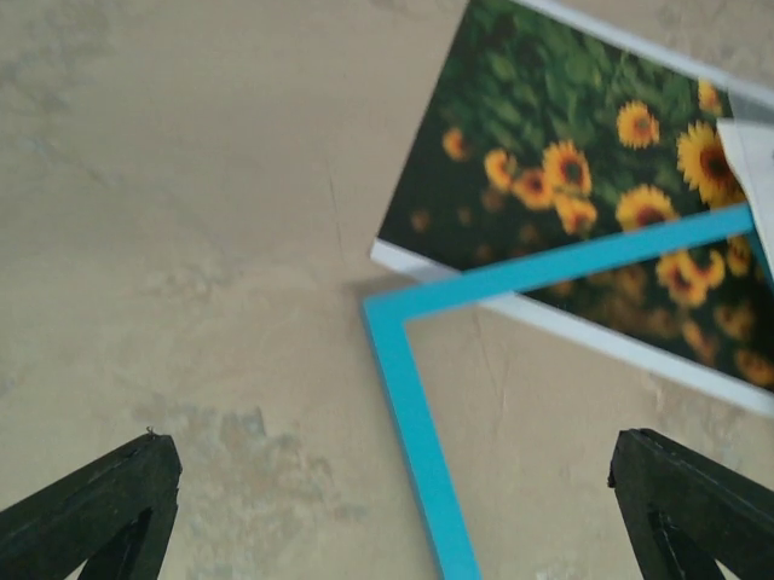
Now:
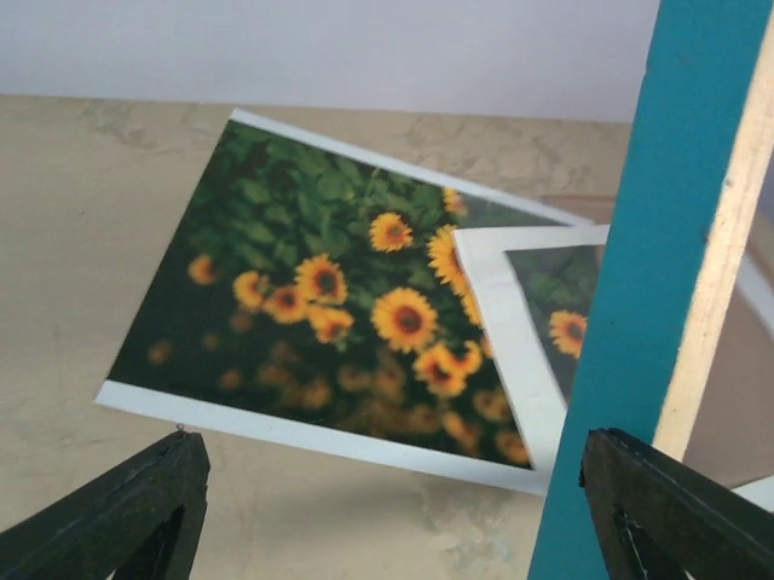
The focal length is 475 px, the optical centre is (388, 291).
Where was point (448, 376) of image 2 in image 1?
[689, 285]
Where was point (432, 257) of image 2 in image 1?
[680, 157]
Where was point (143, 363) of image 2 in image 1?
[407, 227]
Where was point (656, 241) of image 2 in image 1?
out of view
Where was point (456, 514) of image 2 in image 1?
[689, 418]
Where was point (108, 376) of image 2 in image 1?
[378, 235]
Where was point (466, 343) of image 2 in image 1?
[710, 254]
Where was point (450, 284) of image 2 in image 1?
[698, 188]
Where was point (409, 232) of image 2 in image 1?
[657, 127]
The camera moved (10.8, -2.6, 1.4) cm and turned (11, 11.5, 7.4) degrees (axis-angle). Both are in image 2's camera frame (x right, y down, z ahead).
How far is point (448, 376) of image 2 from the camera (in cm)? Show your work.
In image 1: (689, 285)
Lens distortion: small
With the camera's turn undone = (689, 285) rotated by (-11, -11.5, -7.4) degrees = (574, 343)
Shift in x = 574 - 448 = 126 px
Pixels from centre = 574 - 388 = 186 px
Depth = (focal length * move right - pixels from centre * move ahead) / shift = (475 * 10.8 - 186 * 1.4) / 126 = (5130 - 260.4) / 126 = 4869.6 / 126 = 38.6 cm
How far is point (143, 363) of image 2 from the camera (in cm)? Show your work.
In image 1: (407, 227)
Lens distortion: small
With the camera's turn undone = (407, 227) rotated by (-11, -11.5, -7.4) degrees = (309, 323)
Shift in x = 309 - 143 = 166 px
Pixels from centre = 309 - 388 = -79 px
Depth = (focal length * move right - pixels from centre * move ahead) / shift = (475 * 10.8 - (-79) * 1.4) / 166 = (5130 - (-110.6)) / 166 = 5240.6 / 166 = 31.6 cm
